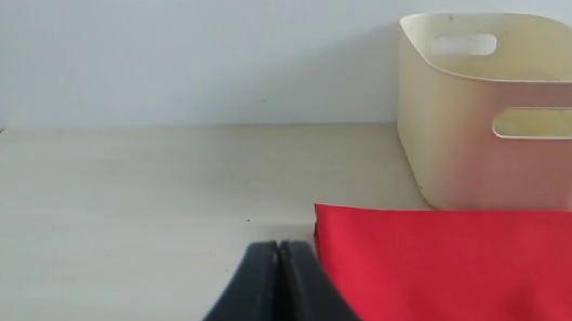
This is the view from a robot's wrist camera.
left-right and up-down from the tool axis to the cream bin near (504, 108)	Right 191 millimetres, down 62 millimetres.
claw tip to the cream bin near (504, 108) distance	385 millimetres.
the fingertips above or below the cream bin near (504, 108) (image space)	Below.
